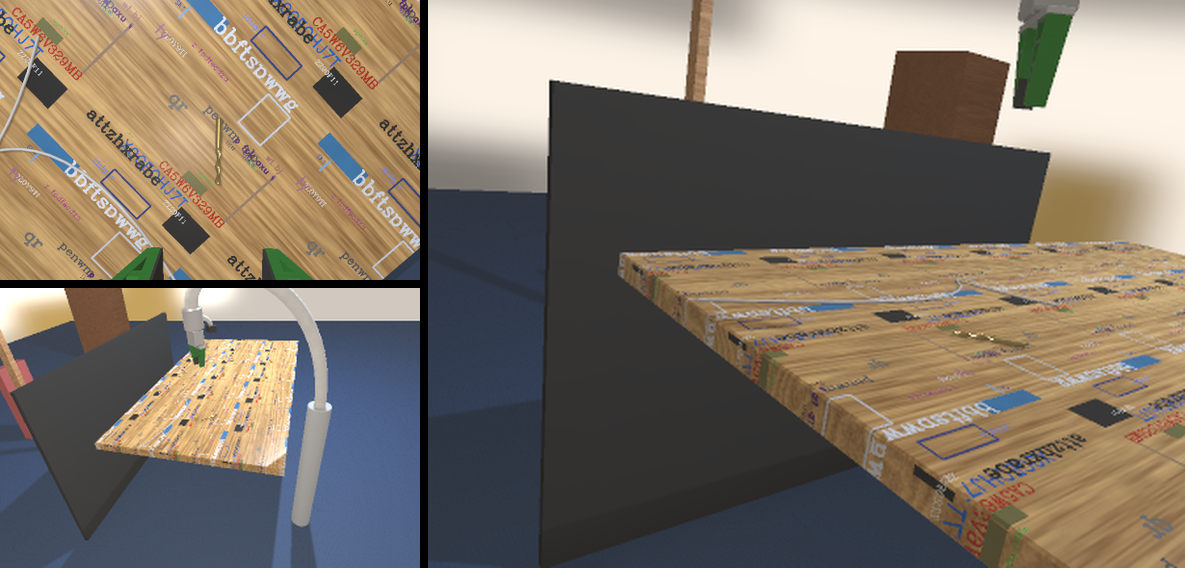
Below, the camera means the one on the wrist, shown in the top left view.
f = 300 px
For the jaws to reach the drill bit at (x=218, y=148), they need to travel 1 centimeter to the right, 1 centimeter up and 22 centimeters forward.
